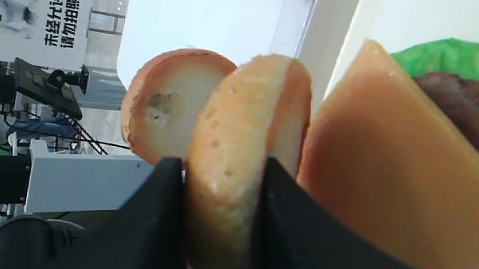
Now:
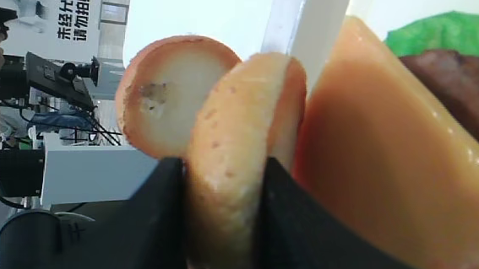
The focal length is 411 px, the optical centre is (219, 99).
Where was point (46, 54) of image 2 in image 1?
[32, 60]
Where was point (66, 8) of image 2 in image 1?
[54, 14]
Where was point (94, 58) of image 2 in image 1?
[83, 66]
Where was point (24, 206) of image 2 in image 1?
[6, 213]
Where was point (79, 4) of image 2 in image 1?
[68, 12]
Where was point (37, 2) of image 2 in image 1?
[25, 8]
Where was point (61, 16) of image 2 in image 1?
[49, 23]
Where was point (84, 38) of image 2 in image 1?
[71, 45]
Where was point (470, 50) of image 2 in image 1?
[468, 74]
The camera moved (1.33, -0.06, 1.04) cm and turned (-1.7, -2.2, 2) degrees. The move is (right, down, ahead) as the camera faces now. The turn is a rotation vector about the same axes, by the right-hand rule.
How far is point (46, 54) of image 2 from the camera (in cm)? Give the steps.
In image 1: (32, 60)
Lens distortion: small
With the camera's turn undone = (32, 60) rotated by (1.7, 2.2, -2) degrees = (49, 55)
Parallax in x = 49 − 46 = 3 px, too small to triangulate
Estimated depth ≈ 249.5 cm
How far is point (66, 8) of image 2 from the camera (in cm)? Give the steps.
In image 1: (54, 14)
Lens distortion: small
With the camera's turn undone = (54, 14) rotated by (1.7, 2.2, -2) degrees = (68, 8)
Parallax in x = 68 − 66 = 2 px, too small to triangulate
Estimated depth ≈ 244.6 cm
